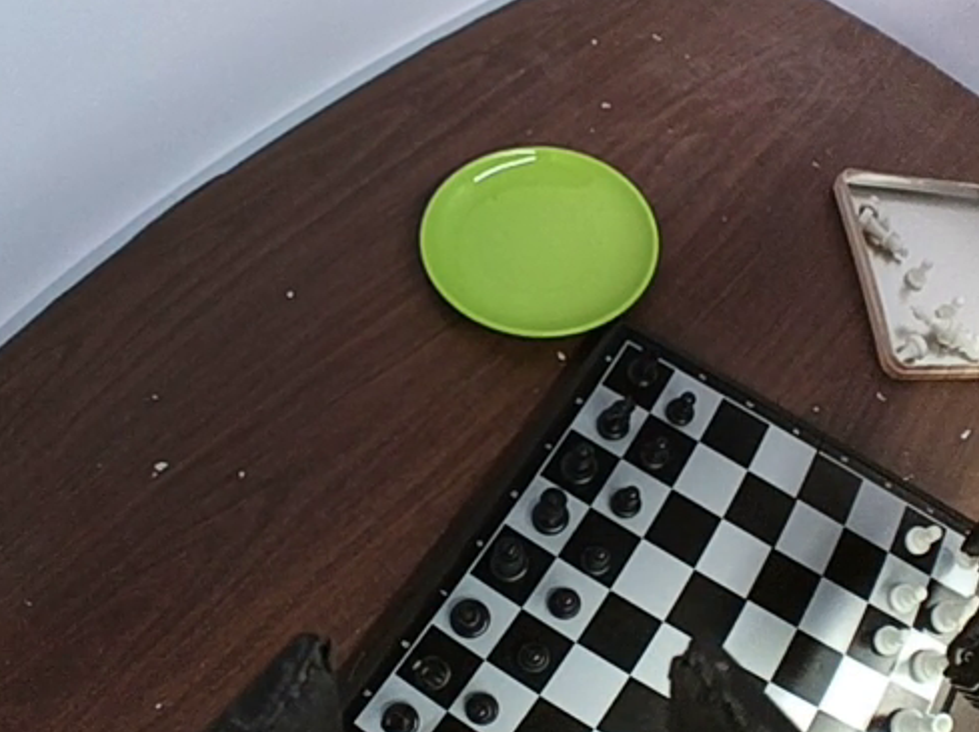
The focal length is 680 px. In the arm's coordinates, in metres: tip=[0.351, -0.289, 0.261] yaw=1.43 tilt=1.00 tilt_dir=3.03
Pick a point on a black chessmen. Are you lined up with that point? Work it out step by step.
Black chessmen: at (613, 421)
Spot straight below the gripper: (519, 696)
Error right in the picture ≈ 0.049 m
Error up in the picture ≈ 0.138 m
Picture right, in the arm's axes = (cos(yaw), sin(yaw)) = (cos(1.43), sin(1.43)) = (0.140, 0.990)
Picture up, in the arm's axes = (-sin(yaw), cos(yaw)) = (-0.990, 0.140)
Move = error right * picture right + error up * picture up = 0.049 * (0.140, 0.990) + 0.138 * (-0.990, 0.140) = (-0.130, 0.068) m
New position = tip + move = (0.351, -0.289) + (-0.130, 0.068) = (0.221, -0.221) m
Length of the move = sqrt((-0.130)^2 + 0.068^2) = 0.147 m
Lined up (within 0.02 m)? 0.147 >= 0.02, so no
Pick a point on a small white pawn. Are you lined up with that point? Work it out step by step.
Small white pawn: at (921, 537)
Spot straight below the gripper: (519, 696)
Error right in the picture ≈ 0.225 m
Error up in the picture ≈ 0.065 m
Picture right, in the arm's axes = (cos(yaw), sin(yaw)) = (cos(1.43), sin(1.43)) = (0.140, 0.990)
Picture up, in the arm's axes = (-sin(yaw), cos(yaw)) = (-0.990, 0.140)
Move = error right * picture right + error up * picture up = 0.225 * (0.140, 0.990) + 0.065 * (-0.990, 0.140) = (-0.033, 0.232) m
New position = tip + move = (0.351, -0.289) + (-0.033, 0.232) = (0.318, -0.057) m
Length of the move = sqrt((-0.033)^2 + 0.232^2) = 0.234 m
Lined up (within 0.02 m)? 0.234 >= 0.02, so no
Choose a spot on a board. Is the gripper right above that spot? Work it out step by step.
Board: at (761, 547)
Spot straight below the gripper: (519, 696)
Error right in the picture ≈ 0.126 m
Error up in the picture ≈ 0.070 m
Picture right, in the arm's axes = (cos(yaw), sin(yaw)) = (cos(1.43), sin(1.43)) = (0.140, 0.990)
Picture up, in the arm's axes = (-sin(yaw), cos(yaw)) = (-0.990, 0.140)
Move = error right * picture right + error up * picture up = 0.126 * (0.140, 0.990) + 0.070 * (-0.990, 0.140) = (-0.052, 0.135) m
New position = tip + move = (0.351, -0.289) + (-0.052, 0.135) = (0.299, -0.154) m
Length of the move = sqrt((-0.052)^2 + 0.135^2) = 0.145 m
Lined up (within 0.02 m)? 0.145 >= 0.02, so no
